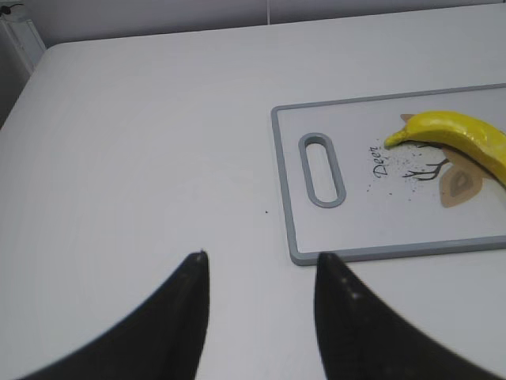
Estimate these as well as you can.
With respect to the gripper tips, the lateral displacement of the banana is twenty-three centimetres right.
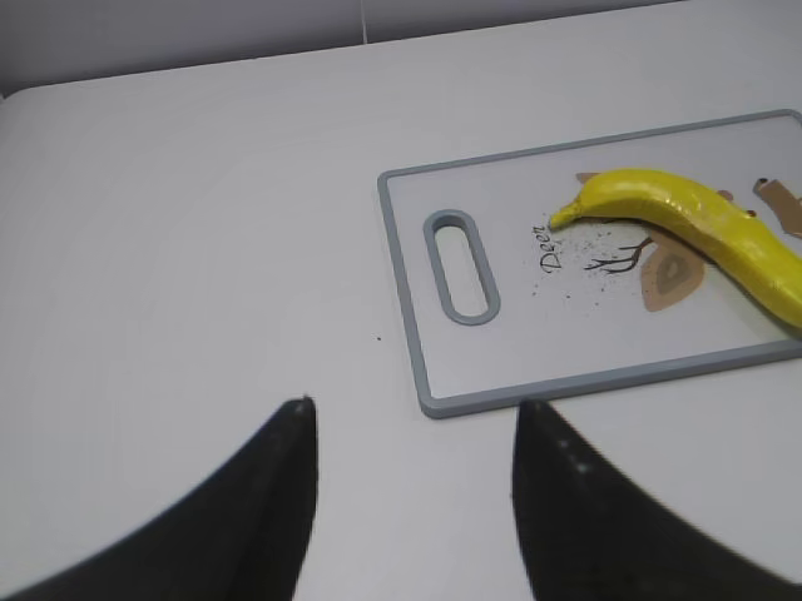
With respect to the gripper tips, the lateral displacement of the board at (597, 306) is thirteen centimetres right.
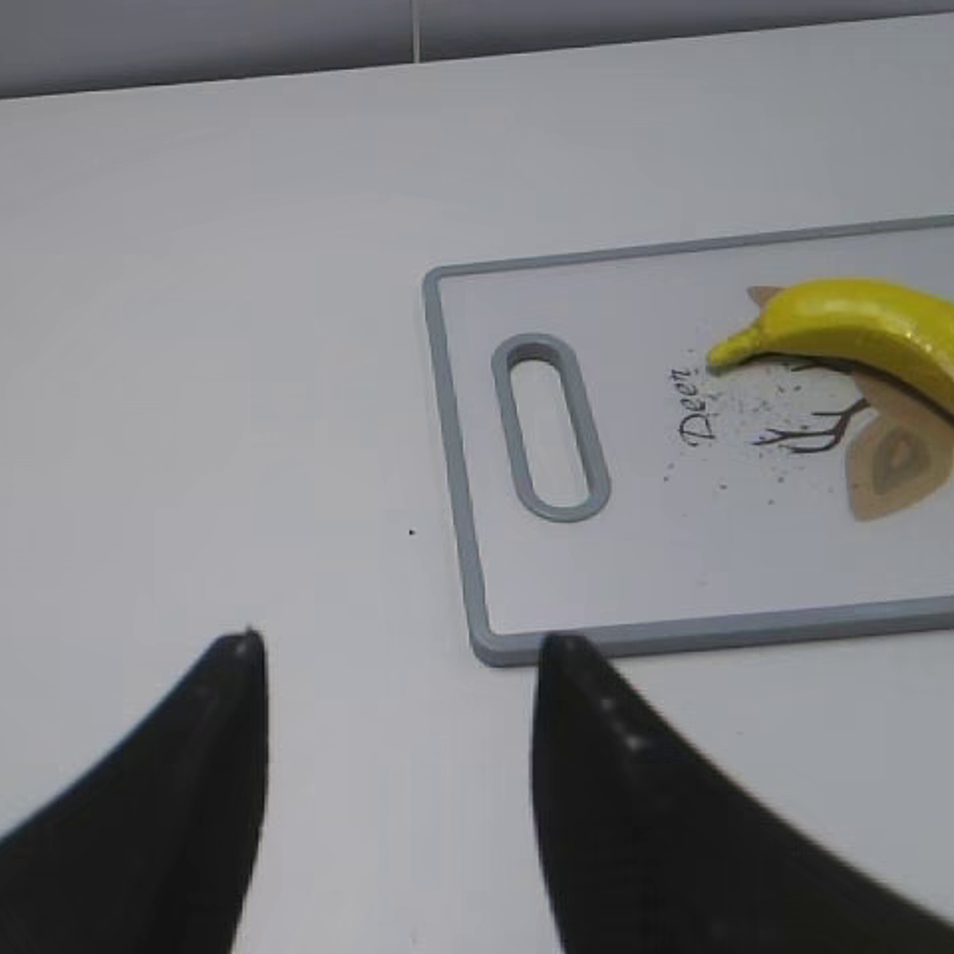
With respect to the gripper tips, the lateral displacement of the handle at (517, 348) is six centimetres right.
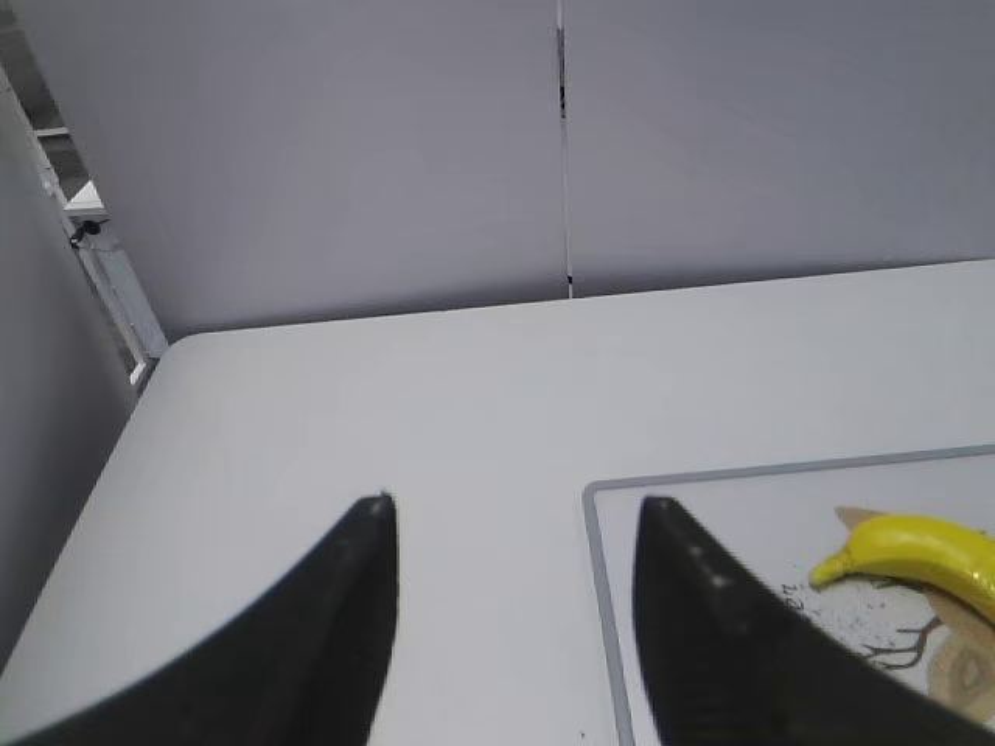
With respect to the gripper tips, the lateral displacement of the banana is twenty-four centimetres right.
